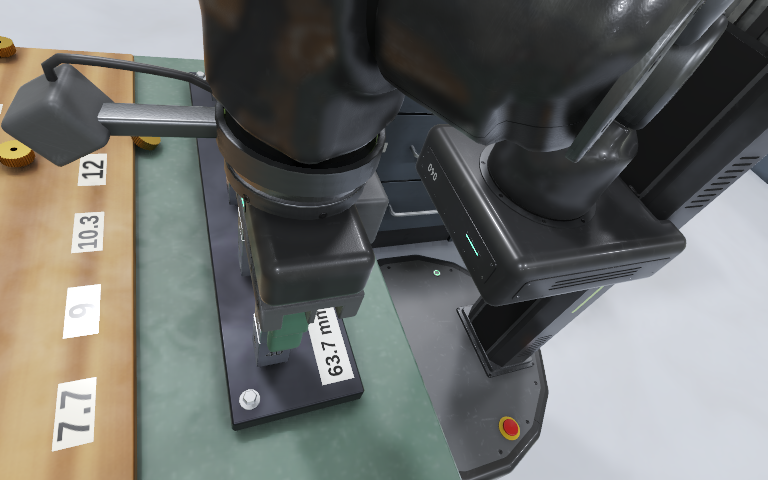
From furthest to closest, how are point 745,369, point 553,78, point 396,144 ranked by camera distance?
point 745,369 → point 396,144 → point 553,78

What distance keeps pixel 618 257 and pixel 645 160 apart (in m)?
0.168

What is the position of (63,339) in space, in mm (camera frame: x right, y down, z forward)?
(-231, 72, 312)

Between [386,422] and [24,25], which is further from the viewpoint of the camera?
[24,25]

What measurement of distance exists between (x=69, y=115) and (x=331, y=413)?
271 mm

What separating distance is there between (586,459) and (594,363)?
318mm

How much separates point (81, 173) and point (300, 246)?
34.9cm

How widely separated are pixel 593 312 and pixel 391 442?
140.8 centimetres

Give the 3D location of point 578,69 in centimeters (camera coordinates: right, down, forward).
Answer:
(3.6, -3.2, 8.1)

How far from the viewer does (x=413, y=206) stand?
51.12 inches

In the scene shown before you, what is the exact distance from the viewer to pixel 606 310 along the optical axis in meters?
1.554

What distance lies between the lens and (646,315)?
1590 mm

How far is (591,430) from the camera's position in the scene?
1237 millimetres

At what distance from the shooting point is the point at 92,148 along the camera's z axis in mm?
154

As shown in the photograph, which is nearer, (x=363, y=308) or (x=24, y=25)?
(x=363, y=308)

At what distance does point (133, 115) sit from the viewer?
0.518 ft

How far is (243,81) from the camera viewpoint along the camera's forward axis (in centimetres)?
14.3

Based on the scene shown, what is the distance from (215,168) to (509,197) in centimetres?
33.8

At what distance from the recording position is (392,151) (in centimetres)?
108.7

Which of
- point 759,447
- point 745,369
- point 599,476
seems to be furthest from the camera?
point 745,369

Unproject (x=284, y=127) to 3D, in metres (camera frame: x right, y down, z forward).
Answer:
(-0.033, -0.037, 0.142)

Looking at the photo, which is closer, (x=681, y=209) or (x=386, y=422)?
(x=386, y=422)

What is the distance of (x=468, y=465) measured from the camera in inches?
33.13
